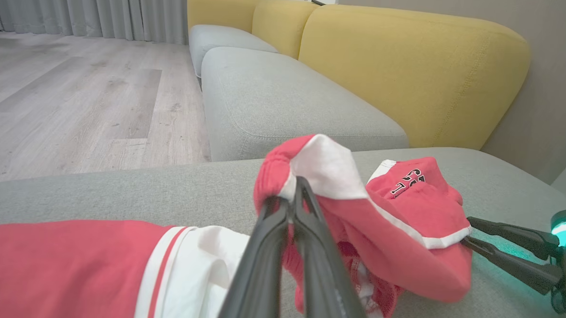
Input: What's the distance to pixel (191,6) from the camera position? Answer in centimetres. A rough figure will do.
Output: Around 232 centimetres.
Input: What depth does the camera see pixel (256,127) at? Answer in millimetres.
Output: Around 555 millimetres.
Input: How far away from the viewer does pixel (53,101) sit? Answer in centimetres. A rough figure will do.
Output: Around 122 centimetres.
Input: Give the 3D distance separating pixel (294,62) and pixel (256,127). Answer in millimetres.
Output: Around 827 millimetres.
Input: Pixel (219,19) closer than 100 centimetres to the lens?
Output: Nope.
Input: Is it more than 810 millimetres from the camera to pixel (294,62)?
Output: Yep.
